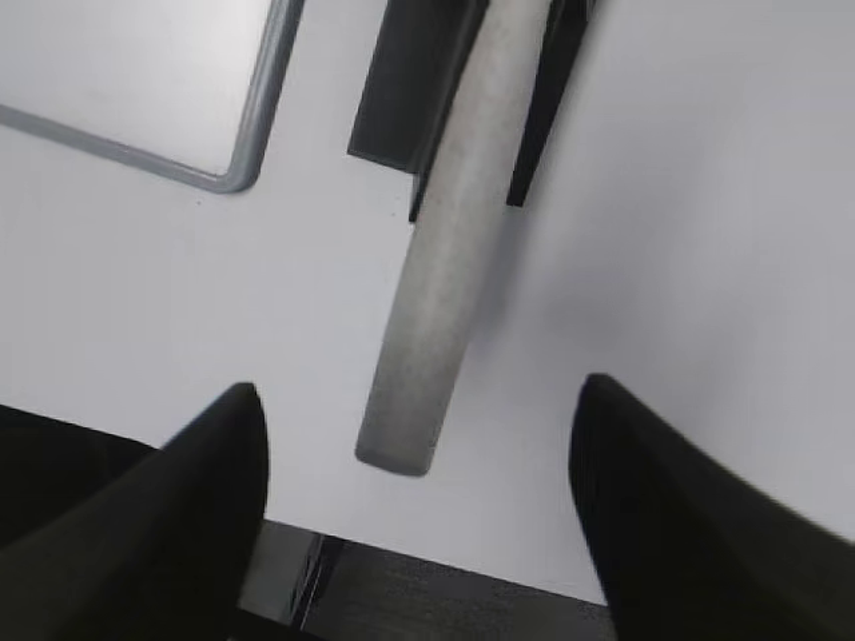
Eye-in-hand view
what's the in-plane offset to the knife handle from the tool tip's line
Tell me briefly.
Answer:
You'd go 0.6 centimetres to the right and 2.3 centimetres up.
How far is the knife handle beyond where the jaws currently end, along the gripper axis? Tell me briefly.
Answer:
Approximately 3.2 centimetres.
